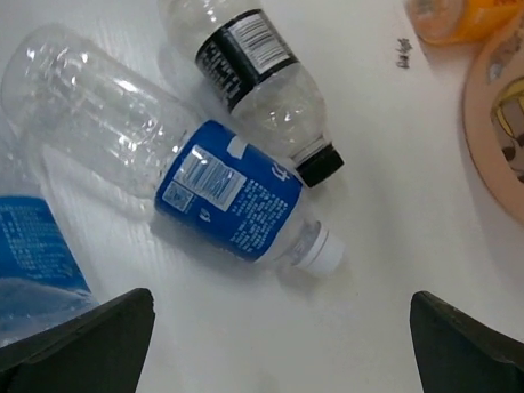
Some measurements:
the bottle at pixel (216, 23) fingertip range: 20 cm
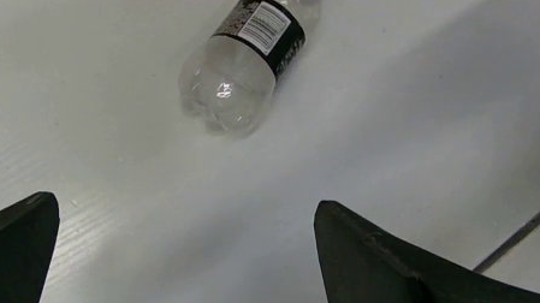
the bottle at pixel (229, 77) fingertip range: 17 cm
